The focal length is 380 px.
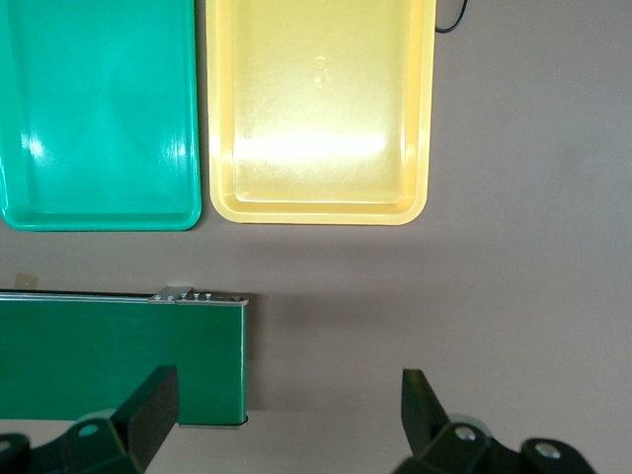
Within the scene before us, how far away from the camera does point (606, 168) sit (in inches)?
19.13

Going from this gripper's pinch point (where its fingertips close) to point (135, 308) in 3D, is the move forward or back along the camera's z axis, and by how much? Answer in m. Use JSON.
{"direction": "forward", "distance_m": 0.277}

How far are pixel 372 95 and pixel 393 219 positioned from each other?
15.7 cm

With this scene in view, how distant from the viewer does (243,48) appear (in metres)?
0.467

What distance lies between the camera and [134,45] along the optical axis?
1.534 feet

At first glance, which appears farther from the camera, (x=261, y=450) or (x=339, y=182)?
(x=261, y=450)

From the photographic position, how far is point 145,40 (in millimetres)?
467

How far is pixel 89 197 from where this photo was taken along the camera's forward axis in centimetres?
49.2

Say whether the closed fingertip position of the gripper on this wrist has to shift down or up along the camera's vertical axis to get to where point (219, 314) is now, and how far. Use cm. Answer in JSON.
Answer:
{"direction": "down", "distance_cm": 2.8}

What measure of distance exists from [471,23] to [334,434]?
570 mm

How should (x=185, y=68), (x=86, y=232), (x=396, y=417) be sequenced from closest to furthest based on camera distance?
(x=185, y=68), (x=86, y=232), (x=396, y=417)

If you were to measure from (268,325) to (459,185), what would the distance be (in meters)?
0.311

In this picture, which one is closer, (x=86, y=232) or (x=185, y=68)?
(x=185, y=68)

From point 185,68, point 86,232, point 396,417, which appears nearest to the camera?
point 185,68

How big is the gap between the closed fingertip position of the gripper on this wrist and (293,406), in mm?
405

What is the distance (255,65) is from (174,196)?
0.633 feet

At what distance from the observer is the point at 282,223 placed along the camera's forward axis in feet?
1.559

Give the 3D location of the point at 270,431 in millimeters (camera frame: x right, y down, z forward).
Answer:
(-68, 270, 534)

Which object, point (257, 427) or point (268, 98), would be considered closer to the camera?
point (268, 98)

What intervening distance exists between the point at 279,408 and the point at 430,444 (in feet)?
1.546

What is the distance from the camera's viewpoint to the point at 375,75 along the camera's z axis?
18.53 inches

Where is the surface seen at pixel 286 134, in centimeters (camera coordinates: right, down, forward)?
(-4.0, -13.1, 48.2)

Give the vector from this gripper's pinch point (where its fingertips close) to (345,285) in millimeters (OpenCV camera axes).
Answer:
(46, 3, 343)

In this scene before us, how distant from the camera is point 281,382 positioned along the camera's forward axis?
0.524 metres

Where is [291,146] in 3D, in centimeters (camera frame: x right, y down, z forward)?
(-3.4, -11.6, 48.4)

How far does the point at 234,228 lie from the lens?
0.497 meters

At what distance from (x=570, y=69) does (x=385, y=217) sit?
295 millimetres
